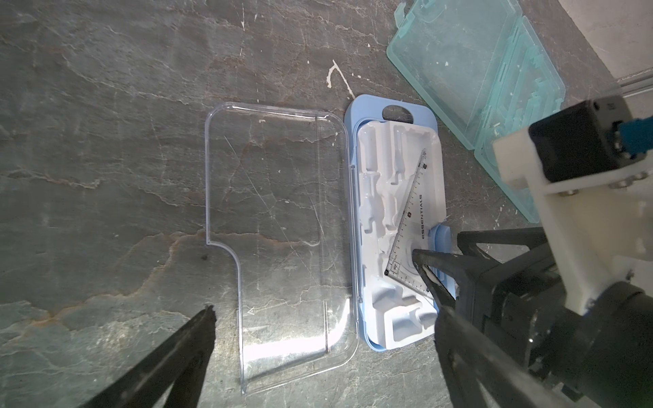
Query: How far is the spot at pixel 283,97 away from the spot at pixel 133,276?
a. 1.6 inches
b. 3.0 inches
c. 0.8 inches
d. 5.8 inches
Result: d
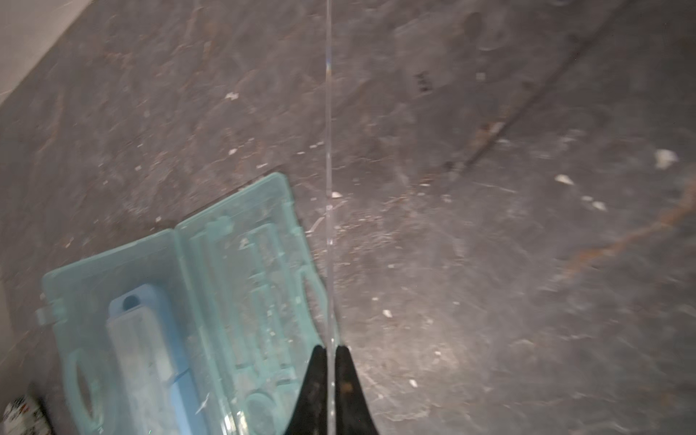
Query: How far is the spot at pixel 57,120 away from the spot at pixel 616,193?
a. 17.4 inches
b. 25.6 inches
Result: b
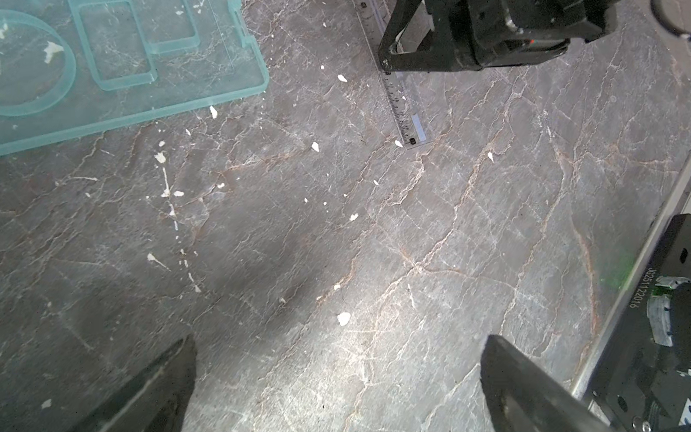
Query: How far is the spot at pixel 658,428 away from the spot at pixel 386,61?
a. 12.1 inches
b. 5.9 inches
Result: a
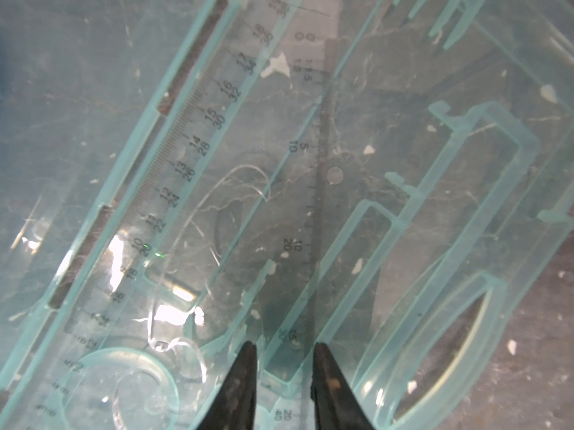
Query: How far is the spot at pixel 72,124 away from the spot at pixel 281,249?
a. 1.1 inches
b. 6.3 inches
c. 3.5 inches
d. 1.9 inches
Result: c
